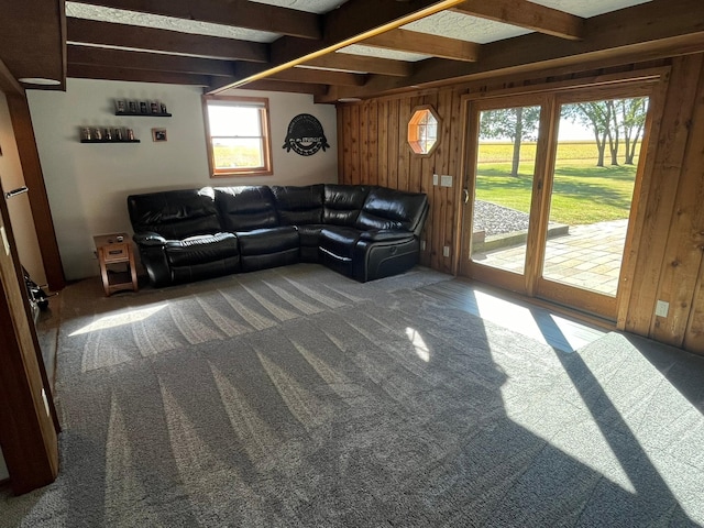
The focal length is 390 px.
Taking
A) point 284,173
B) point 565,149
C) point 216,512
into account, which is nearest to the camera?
point 216,512

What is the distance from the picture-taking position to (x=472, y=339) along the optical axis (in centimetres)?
310

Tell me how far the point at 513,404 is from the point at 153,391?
2234mm

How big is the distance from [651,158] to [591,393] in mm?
1814

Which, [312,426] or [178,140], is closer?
[312,426]

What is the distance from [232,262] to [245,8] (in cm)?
297

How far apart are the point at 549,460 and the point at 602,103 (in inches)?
112

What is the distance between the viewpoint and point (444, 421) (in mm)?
2174

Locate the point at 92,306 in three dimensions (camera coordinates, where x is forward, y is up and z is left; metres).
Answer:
(3.89, -0.42, 2.59)

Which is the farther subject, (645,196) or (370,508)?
(645,196)

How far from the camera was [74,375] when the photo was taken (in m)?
2.67

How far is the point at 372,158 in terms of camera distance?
5.77 meters

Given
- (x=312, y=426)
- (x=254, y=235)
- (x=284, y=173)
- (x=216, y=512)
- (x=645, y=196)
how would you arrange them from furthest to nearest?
(x=284, y=173)
(x=254, y=235)
(x=645, y=196)
(x=312, y=426)
(x=216, y=512)

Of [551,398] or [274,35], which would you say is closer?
[551,398]

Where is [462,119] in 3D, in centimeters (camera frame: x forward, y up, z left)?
(432, 160, -122)

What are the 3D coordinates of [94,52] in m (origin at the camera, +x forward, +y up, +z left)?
(3.44, 1.87, 2.28)

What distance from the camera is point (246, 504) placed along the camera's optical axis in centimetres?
169

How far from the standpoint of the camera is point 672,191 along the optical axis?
282cm

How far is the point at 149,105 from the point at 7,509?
176 inches

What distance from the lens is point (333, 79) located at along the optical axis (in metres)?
4.57

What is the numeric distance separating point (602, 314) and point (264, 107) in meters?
4.96

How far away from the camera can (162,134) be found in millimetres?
4992

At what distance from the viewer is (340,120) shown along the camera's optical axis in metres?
6.34
